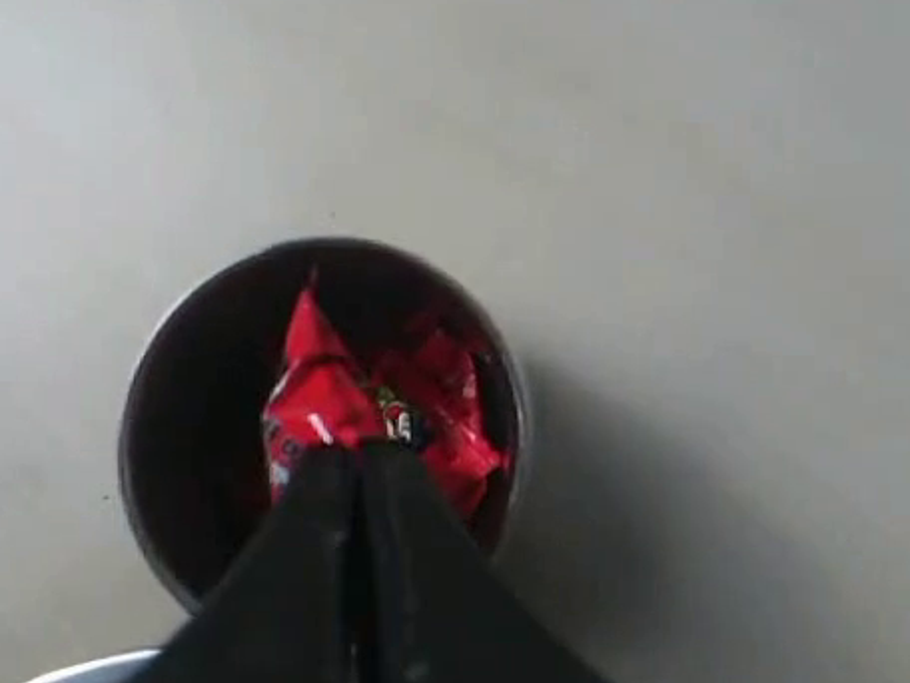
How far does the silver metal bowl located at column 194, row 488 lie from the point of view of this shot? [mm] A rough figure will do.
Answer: 177
